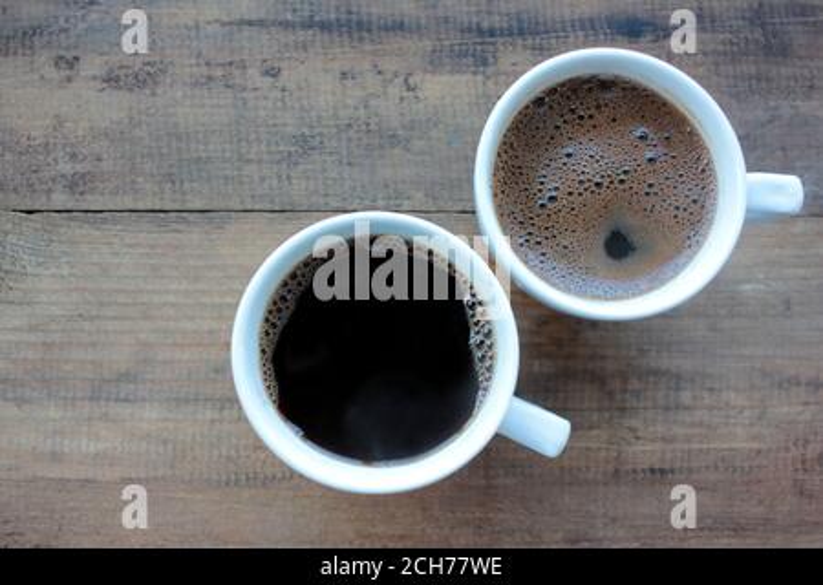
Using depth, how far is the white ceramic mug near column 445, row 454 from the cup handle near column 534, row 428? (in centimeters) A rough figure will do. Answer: 3 centimetres.
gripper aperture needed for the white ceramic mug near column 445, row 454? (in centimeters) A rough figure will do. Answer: 9 centimetres.
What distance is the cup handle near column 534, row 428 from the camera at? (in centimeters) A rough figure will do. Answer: 53 centimetres.
